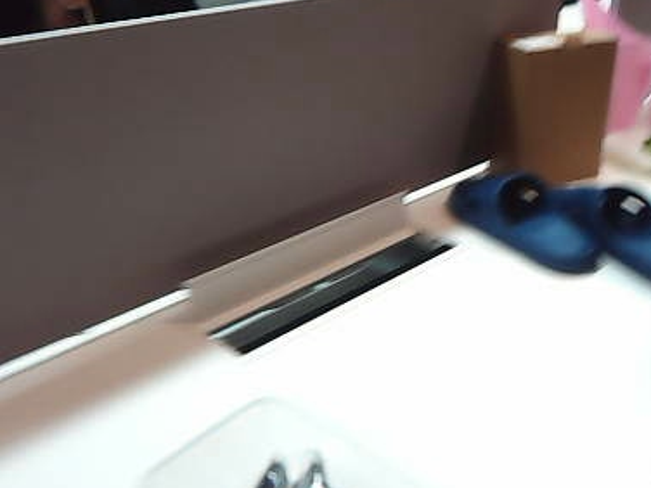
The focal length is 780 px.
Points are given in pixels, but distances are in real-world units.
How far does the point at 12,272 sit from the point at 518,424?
0.509 metres

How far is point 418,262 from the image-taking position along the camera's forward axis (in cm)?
102.9

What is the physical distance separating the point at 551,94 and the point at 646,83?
0.256 m

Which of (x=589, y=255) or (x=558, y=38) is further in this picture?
(x=558, y=38)

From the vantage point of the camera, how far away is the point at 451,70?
1.127m

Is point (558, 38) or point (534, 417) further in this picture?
point (558, 38)

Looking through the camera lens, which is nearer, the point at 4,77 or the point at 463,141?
the point at 4,77

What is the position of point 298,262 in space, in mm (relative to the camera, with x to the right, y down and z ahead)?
(-34, 23, 998)

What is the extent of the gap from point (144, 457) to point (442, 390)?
0.291 m

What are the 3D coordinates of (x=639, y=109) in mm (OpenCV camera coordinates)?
(554, -236, 1340)

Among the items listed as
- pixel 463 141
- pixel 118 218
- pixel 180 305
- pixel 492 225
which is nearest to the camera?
pixel 118 218

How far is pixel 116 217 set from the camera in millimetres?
843

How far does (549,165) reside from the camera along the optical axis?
47.23 inches

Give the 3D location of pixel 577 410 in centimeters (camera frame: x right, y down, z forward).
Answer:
(24.5, 16.2, 76.6)

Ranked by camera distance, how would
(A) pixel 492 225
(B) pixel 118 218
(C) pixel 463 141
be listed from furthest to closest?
(C) pixel 463 141 → (A) pixel 492 225 → (B) pixel 118 218

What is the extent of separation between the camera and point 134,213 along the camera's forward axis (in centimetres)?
85.5

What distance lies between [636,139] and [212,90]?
83.2cm

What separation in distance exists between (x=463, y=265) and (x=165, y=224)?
1.270 feet

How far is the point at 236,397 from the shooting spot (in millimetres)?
804

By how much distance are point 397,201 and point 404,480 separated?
1.554 feet

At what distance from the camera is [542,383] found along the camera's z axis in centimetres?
80.3

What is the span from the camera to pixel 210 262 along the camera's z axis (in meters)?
0.952

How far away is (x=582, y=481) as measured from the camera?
68.6 cm
